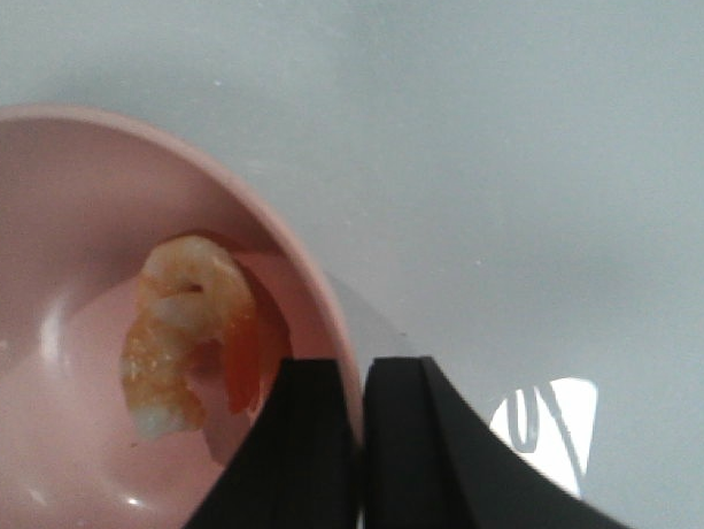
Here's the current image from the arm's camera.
1. Next, the distance between the surface at (689, 56) and the surface at (495, 31). Answer in inches.
2.0 inches.
2. What's the distance to the surface at (426, 142) from the camera position? Answer in inches.
6.3 inches.
3. Does the surface at (495, 31) lie beyond 3 inches of the camera? (Y/N)
Y.
